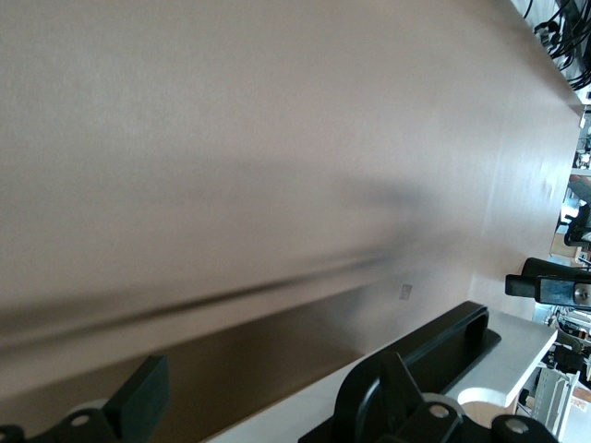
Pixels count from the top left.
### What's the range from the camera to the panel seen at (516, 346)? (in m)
Approximately 0.271 meters.

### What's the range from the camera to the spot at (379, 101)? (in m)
Approximately 0.381 meters.

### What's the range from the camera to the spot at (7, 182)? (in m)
Approximately 0.177 meters.

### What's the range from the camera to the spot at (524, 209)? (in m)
Approximately 0.914 meters.

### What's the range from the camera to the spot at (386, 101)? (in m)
Approximately 0.389 meters.

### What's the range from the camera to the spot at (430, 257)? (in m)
Approximately 0.559 meters.

